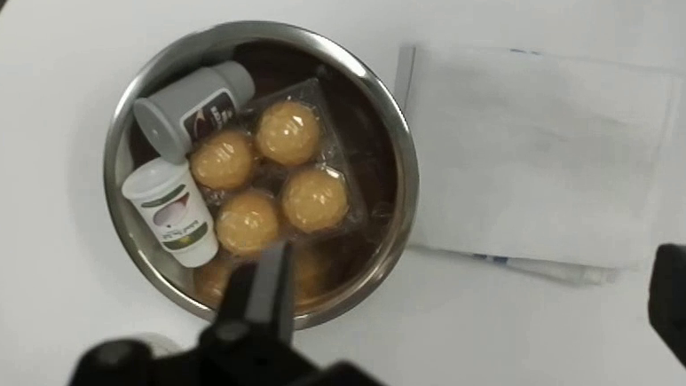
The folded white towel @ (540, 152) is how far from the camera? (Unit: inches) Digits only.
17.2
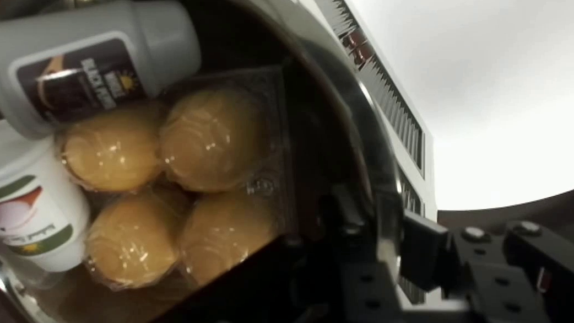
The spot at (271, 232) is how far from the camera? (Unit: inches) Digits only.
7.1
